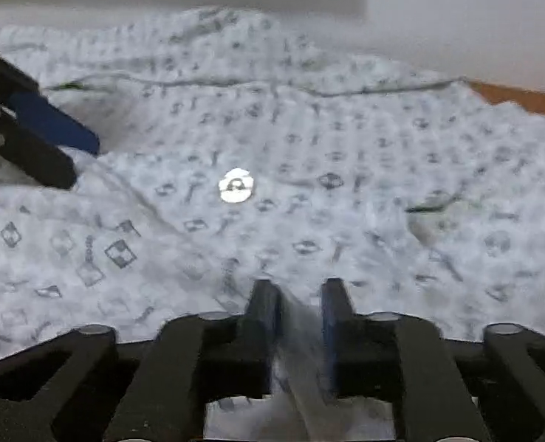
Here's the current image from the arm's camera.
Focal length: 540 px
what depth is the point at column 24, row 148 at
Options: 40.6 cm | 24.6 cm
24.6 cm
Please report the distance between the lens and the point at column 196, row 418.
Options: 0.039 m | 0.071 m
0.071 m
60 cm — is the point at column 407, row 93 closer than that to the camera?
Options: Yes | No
Yes
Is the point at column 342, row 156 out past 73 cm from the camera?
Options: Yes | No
No
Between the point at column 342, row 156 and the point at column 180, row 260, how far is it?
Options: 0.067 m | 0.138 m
0.138 m
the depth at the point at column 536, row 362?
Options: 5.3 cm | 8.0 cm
8.0 cm
